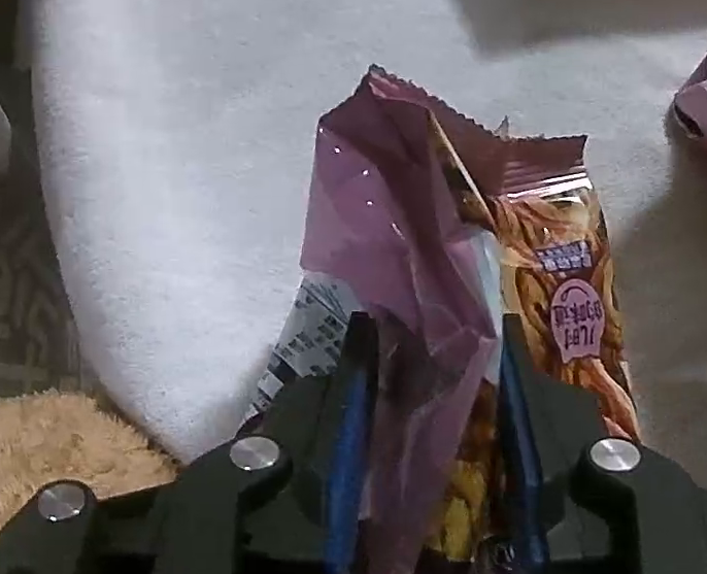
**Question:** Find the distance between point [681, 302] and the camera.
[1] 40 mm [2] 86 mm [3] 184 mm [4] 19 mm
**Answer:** 3

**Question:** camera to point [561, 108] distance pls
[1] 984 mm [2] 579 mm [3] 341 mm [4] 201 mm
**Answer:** 4

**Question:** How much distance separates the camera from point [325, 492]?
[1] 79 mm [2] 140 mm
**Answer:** 1

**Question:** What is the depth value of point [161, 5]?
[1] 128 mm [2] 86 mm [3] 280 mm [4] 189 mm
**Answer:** 4

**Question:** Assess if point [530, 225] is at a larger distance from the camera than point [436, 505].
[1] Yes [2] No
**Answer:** 1

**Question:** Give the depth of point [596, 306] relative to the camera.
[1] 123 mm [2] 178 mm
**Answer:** 1

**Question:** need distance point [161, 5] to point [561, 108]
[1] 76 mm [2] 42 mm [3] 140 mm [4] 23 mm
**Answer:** 3

